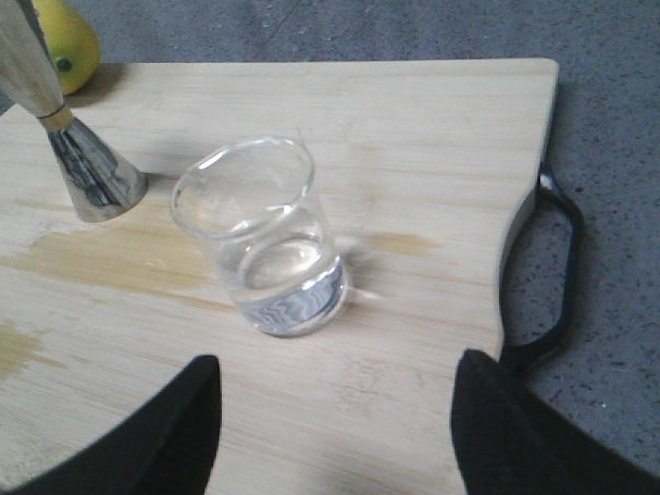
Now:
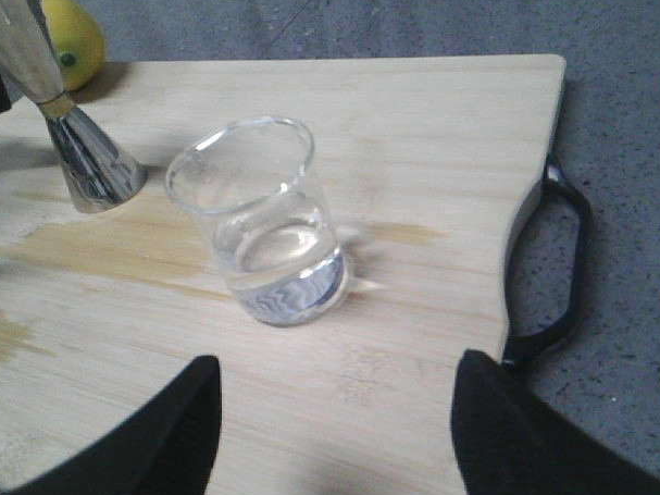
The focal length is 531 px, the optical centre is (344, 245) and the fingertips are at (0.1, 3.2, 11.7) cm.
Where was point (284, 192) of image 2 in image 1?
[287, 213]
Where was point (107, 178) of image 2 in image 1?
[109, 188]
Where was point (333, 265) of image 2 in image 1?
[333, 277]
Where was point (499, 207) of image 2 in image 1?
[494, 217]
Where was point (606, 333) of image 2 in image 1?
[597, 340]
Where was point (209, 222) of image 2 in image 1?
[213, 242]
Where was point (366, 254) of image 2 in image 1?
[365, 264]
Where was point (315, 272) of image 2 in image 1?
[316, 284]
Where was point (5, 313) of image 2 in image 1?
[15, 324]
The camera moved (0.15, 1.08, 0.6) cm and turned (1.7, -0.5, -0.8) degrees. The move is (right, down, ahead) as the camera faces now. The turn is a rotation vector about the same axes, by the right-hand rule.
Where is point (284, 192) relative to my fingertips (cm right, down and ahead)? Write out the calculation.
In image 1: (287, 213)
Lens distortion: small
Corrected for the turn = (287, 213) rotated by (-1.7, 0.5, 0.8) degrees = (292, 228)
Disparity in y = 228 - 192 = 36 px
Pixels from centre = 228 - 245 = -17 px
Depth = (focal length * move down - pixels from centre * move ahead) / disparity = (531 * 1.08 - (-17) * 0.6) / 36 = (573.48 - (-10.2)) / 36 = 583.68 / 36 = 16.2 cm
Right of the camera = (x - centre x) * depth / focal length = (284 - 344) * 16.2 / 531 = -1.8 cm
Down from the camera = (y - centre y) * depth / focal length = (192 - 245) * 16.2 / 531 = -1.6 cm
Offset = (right, down, depth) - fingertips = (-1.8, -1.6, 16.2) - (0.1, 3.2, 11.7) = (-1.9, -4.8, 4.5) cm
Between the fingers? no
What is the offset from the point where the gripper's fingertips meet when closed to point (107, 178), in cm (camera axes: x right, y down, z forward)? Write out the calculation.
In image 1: (109, 188)
Lens distortion: small
Corrected for the turn = (109, 188) rotated by (-1.7, 0.5, 0.8) degrees = (116, 201)
Disparity in y = 201 - 178 = 23 px
Pixels from centre = 201 - 245 = -44 px
Depth = (focal length * move down - pixels from centre * move ahead) / disparity = (531 * 1.08 - (-44) * 0.6) / 23 = (573.48 - (-26.4)) / 23 = 599.88 / 23 = 26.1 cm
Right of the camera = (x - centre x) * depth / focal length = (107 - 344) * 26.1 / 531 = -11.6 cm
Down from the camera = (y - centre y) * depth / focal length = (178 - 245) * 26.1 / 531 = -3.3 cm
Offset = (right, down, depth) - fingertips = (-11.6, -3.3, 26.1) - (0.1, 3.2, 11.7) = (-11.7, -6.5, 14.4) cm
Between the fingers? no
